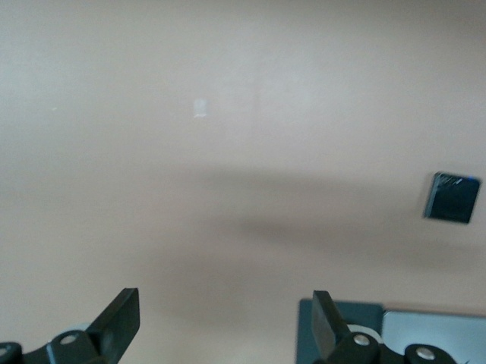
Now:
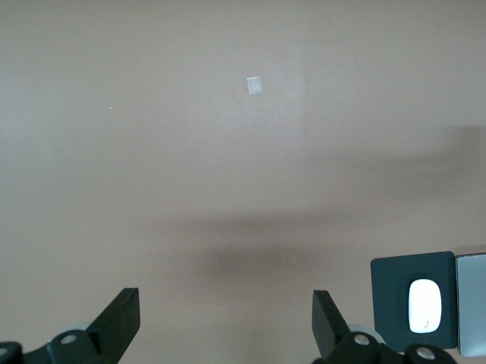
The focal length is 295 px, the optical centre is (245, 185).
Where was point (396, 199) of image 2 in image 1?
[332, 245]
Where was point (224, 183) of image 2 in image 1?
[161, 202]
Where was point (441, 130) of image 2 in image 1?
[390, 181]
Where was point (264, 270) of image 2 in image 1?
[193, 291]
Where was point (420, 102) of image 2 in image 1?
[372, 150]
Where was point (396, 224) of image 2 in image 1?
[329, 269]
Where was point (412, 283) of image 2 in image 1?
hidden
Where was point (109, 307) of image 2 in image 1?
on the gripper
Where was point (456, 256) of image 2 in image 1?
[384, 310]
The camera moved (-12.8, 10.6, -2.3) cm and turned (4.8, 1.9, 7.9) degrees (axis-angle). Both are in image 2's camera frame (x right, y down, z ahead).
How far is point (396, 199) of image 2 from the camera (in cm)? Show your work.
Match in image 1: (332, 245)
Lens distortion: small
Without the rotation = (332, 245) rotated by (-4.8, -1.9, -7.9) degrees = (332, 258)
Shift in x = 332 - 396 = -64 px
Pixels from centre = 332 - 245 = 87 px
Depth = (focal length * move right - pixels from centre * move ahead) / shift = (295 * (-12.8) - 87 * (-2.3)) / (-64) = (-3776 - (-200.1)) / (-64) = -3575.9 / (-64) = 55.9 cm
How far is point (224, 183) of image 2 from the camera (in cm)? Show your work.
Match in image 1: (161, 202)
Lens distortion: small
Without the rotation = (161, 202) rotated by (-4.8, -1.9, -7.9) degrees = (154, 240)
Shift in x = 154 - 224 = -70 px
Pixels from centre = 154 - 245 = -91 px
Depth = (focal length * move right - pixels from centre * move ahead) / shift = (295 * (-12.8) - (-91) * (-2.3)) / (-70) = (-3776 - 209.3) / (-70) = -3985.3 / (-70) = 56.9 cm
